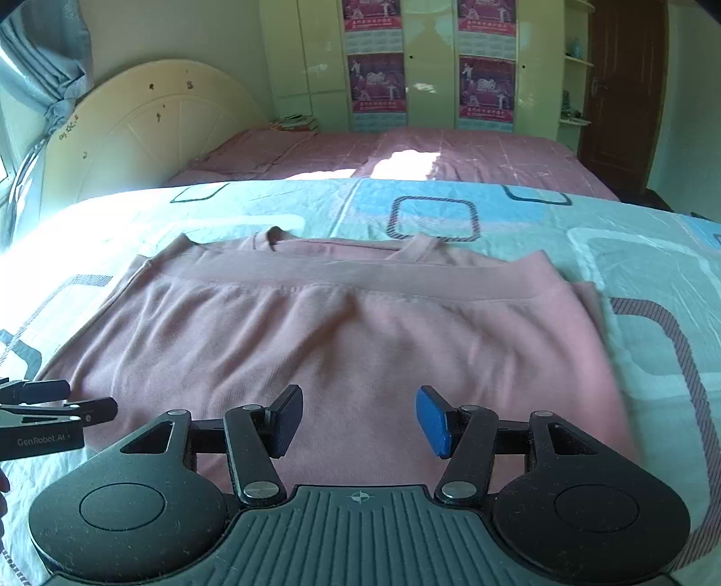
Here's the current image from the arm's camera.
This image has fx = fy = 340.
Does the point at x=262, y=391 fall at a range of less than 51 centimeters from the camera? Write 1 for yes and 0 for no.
1
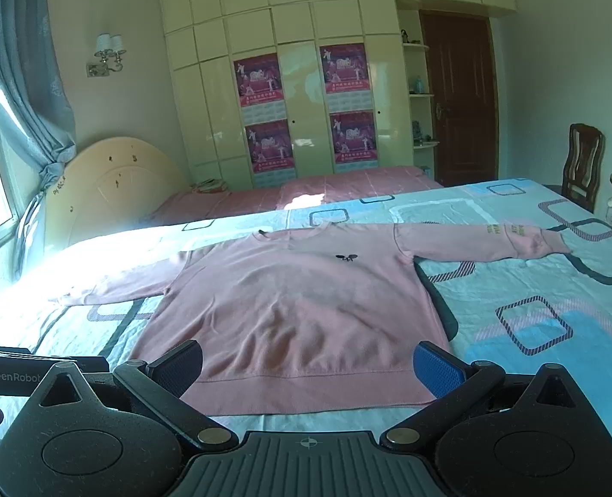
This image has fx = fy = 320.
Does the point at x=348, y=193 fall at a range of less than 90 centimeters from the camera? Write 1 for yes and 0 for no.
0
